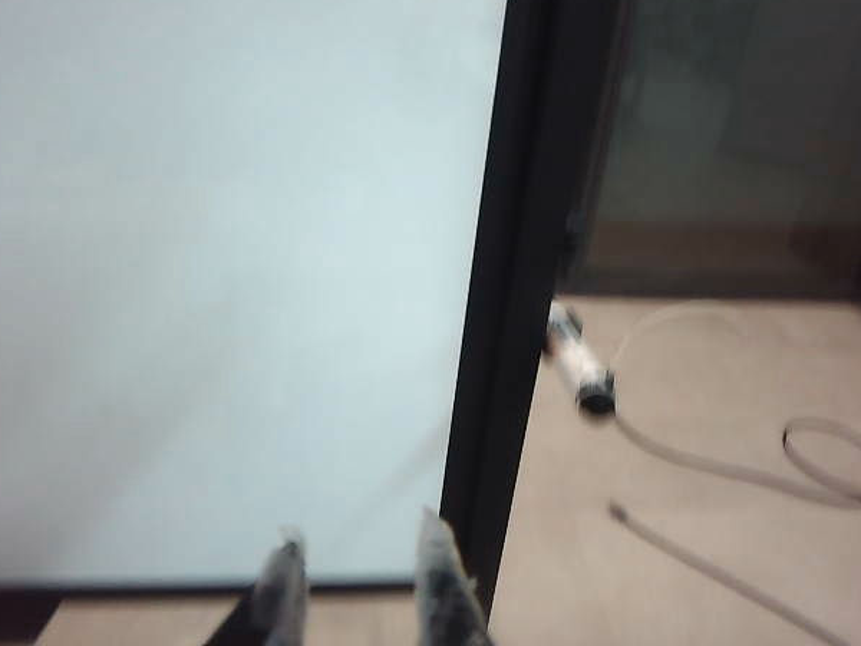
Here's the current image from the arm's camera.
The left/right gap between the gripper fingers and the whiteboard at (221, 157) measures 7.6cm left.
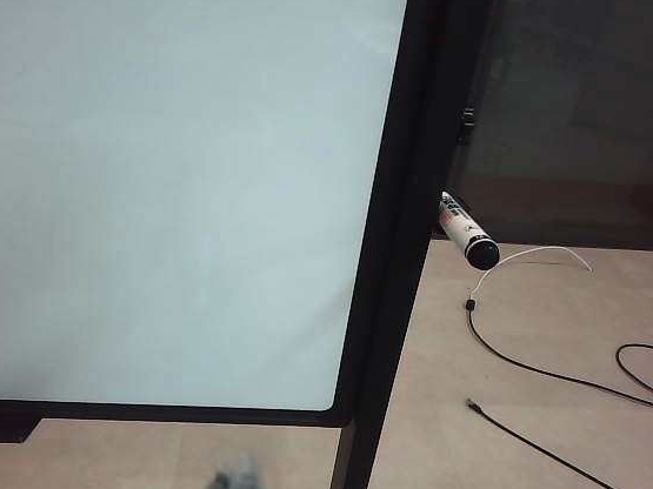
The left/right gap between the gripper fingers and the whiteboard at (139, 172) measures 7.5cm left.
